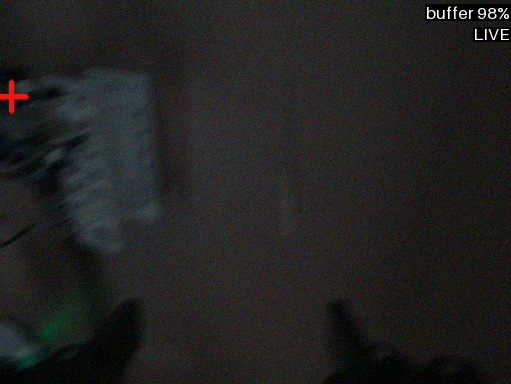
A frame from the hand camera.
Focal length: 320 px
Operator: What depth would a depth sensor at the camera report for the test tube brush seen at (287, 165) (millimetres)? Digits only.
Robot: 382
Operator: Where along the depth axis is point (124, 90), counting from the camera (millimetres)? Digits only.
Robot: 385
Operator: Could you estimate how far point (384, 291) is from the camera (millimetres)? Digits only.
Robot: 404
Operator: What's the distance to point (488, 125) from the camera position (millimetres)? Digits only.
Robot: 292
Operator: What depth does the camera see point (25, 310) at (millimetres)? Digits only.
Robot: 823
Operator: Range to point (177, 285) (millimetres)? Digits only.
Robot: 551
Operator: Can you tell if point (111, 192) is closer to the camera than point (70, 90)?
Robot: Nope
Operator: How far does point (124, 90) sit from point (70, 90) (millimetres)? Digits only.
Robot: 66
